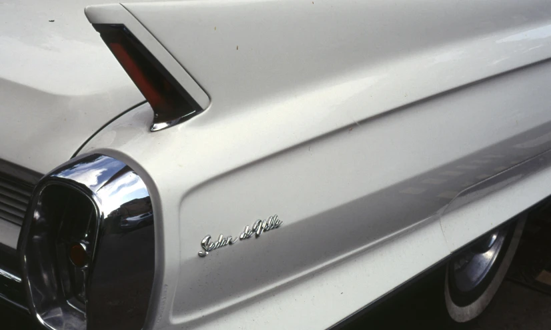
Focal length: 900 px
**Is the sedan deville script emblem nearer the camera than the car wheel, or is it the reverse?**
the sedan deville script emblem

